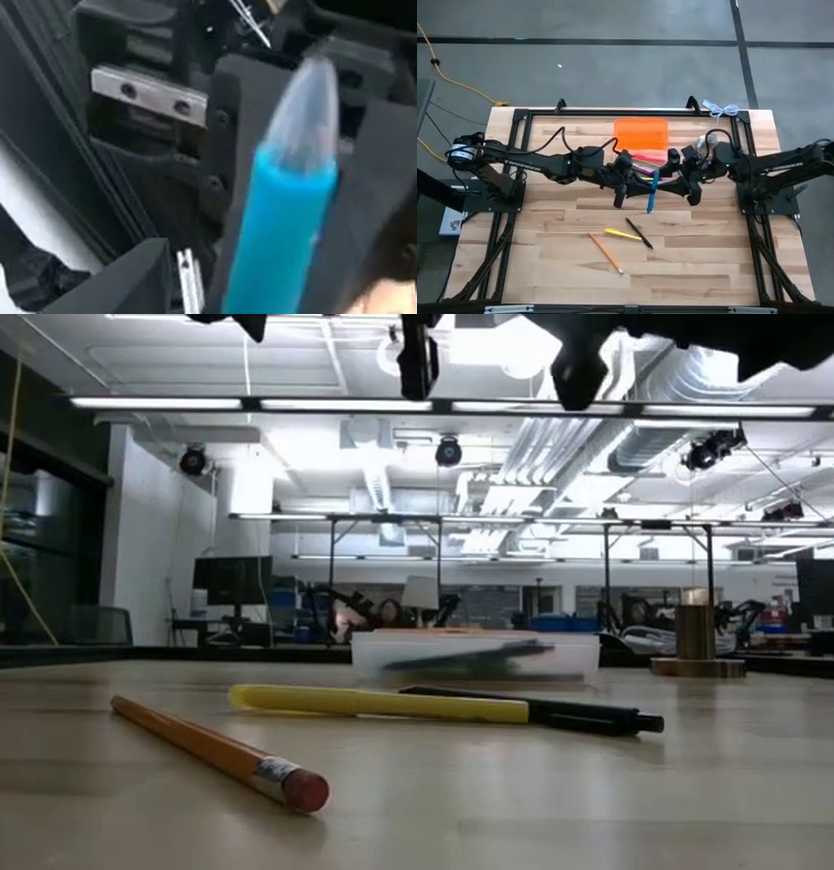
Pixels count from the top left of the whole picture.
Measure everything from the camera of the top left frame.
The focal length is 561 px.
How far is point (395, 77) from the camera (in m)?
0.16
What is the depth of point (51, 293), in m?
0.79
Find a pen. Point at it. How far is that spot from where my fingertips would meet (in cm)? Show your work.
Where the fingertips would meet: at (292, 258), depth: about 10.9 cm
Pen: at (272, 257), depth: about 9.6 cm
Forward = object depth - fingertip depth = 9.6 - 10.9 = -1.3 cm
Right of the fingertips: about -0.5 cm
Down from the fingertips: about -0.2 cm
Straight-line distance = sqrt(forward^2 + right^2 + down^2) = sqrt((-1.3)^2 + (-0.5)^2 + (-0.2)^2) = 1.4 cm
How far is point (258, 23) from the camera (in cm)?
343.4
